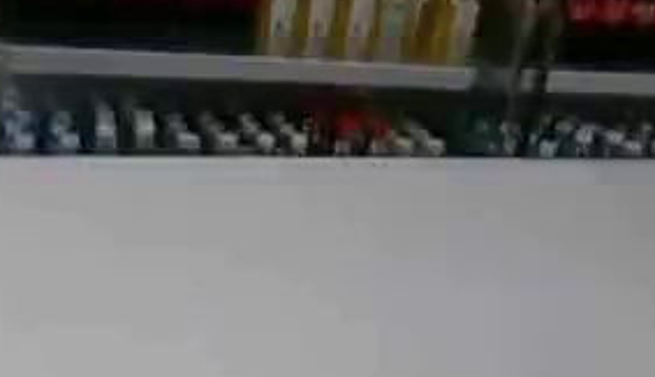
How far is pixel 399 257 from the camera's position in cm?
48.9

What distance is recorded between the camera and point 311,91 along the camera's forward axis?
1.623 metres

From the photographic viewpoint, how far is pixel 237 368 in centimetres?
34.1

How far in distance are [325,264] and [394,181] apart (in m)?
0.182

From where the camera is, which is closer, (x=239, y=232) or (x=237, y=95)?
(x=239, y=232)

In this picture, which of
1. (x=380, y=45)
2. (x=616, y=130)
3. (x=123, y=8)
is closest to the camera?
(x=123, y=8)

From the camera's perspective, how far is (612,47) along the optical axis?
171.9 centimetres

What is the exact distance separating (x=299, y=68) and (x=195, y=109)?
0.278 meters

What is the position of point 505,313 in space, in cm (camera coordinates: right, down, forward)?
(9.7, 7.1, 44.4)

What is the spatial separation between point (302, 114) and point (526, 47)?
1.403ft

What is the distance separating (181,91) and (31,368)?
49.89 inches

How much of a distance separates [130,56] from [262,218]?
0.823 meters

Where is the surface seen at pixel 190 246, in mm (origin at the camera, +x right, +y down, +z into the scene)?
(-83, 35, 457)

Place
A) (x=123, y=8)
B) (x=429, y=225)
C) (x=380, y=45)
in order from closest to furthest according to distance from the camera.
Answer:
(x=429, y=225), (x=123, y=8), (x=380, y=45)

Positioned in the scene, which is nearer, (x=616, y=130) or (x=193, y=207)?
(x=193, y=207)

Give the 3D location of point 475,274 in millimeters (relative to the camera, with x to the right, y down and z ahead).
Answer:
(88, 53, 485)

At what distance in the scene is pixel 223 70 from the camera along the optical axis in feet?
4.351

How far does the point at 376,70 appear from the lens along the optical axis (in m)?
1.442

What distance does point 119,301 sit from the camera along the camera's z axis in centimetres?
37.9

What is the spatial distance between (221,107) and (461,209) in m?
1.066

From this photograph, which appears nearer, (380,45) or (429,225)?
(429,225)

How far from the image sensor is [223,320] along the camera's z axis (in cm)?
38.0

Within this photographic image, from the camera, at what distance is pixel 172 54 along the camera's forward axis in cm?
127.5
